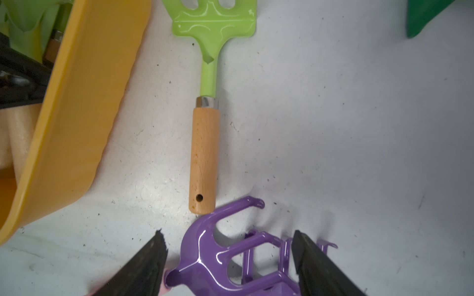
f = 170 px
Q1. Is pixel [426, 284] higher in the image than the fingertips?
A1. no

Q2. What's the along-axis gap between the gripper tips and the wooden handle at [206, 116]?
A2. around 0.06 m

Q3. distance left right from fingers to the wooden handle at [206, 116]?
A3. left 0.02 m

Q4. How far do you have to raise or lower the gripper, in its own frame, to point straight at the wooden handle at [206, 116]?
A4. up 0.05 m

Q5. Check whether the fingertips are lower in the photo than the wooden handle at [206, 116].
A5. yes

